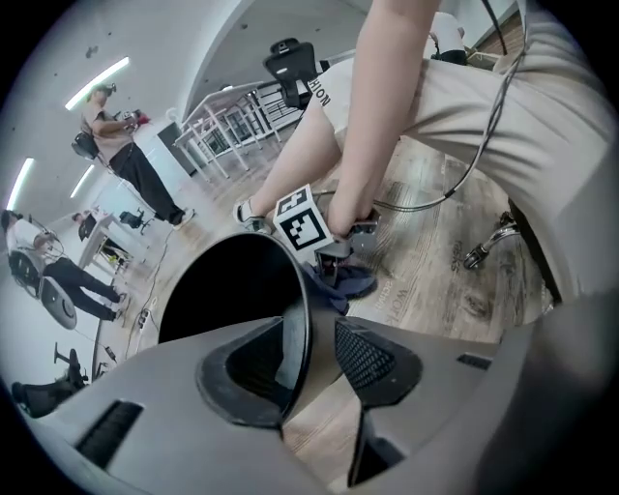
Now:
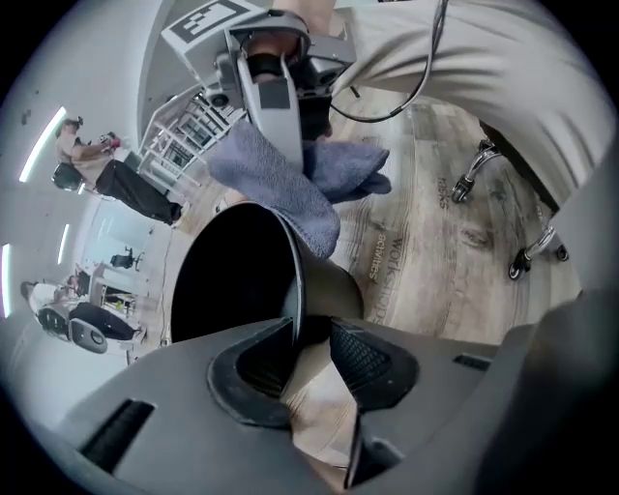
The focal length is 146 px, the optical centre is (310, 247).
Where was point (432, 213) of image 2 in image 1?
[442, 273]
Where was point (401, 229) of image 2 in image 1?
[409, 282]
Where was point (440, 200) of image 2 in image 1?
[452, 262]
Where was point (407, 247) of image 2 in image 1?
[411, 300]
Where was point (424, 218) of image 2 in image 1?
[432, 277]
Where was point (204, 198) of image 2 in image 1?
[229, 190]
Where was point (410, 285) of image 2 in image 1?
hidden
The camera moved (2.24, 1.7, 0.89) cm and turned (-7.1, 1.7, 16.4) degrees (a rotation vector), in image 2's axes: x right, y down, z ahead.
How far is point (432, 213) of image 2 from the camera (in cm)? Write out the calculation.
Same point in image 1: (442, 273)
Lens distortion: too large to triangulate
Depth ≈ 27.2 cm
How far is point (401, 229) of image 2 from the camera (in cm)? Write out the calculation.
Same point in image 1: (409, 282)
Lens distortion: too large to triangulate
Depth ≈ 29.5 cm
